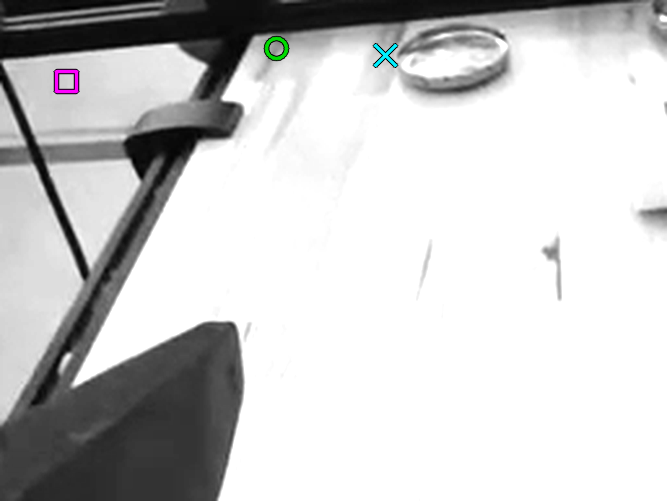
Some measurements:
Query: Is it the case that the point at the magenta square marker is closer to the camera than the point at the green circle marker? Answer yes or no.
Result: No.
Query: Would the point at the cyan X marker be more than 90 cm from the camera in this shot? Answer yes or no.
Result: No.
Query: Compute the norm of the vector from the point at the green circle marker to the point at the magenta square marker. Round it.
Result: 189 cm.
